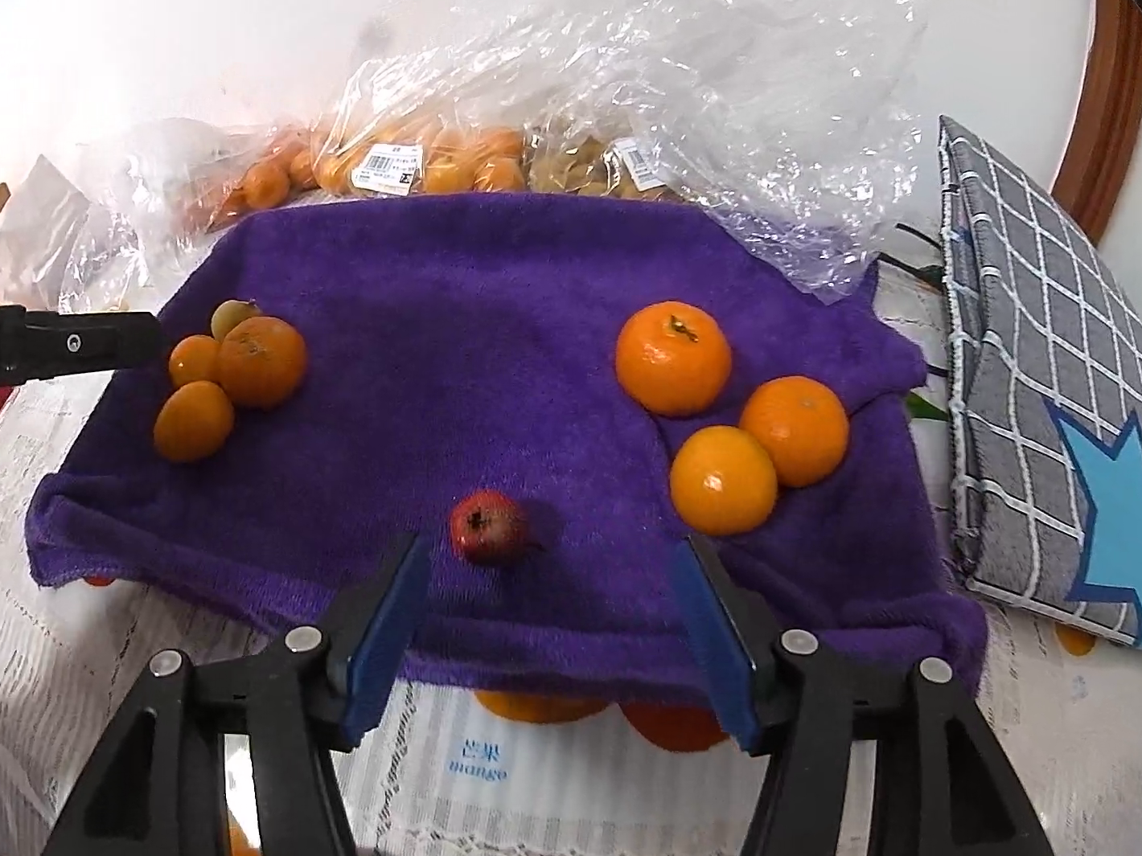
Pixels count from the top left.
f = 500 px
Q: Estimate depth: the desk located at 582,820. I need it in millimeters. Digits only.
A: 104
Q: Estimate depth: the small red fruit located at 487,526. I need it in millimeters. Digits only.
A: 139
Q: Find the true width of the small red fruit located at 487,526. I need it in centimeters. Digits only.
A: 2.2
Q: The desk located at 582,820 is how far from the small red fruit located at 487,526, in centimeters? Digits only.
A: 9.2
